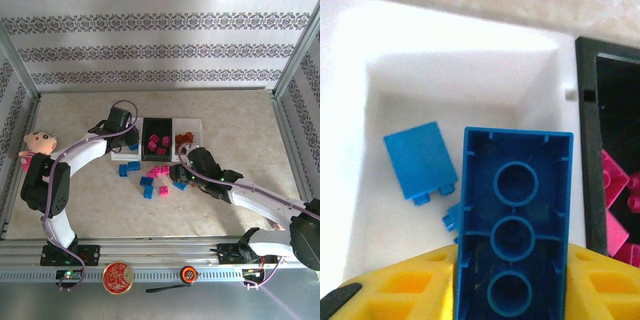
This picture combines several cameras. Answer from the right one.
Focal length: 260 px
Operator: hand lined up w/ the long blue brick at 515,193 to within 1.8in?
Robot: Yes
